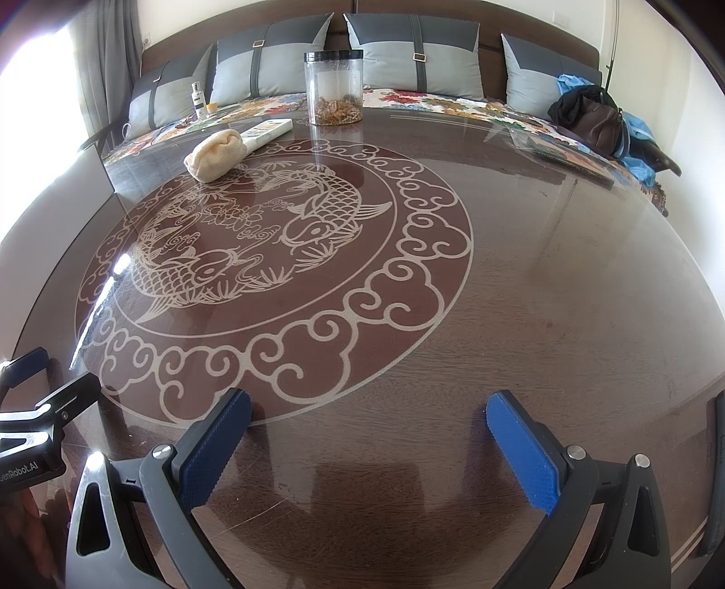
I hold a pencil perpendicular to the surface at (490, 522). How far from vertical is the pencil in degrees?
0°
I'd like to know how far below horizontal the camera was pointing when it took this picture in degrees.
51°
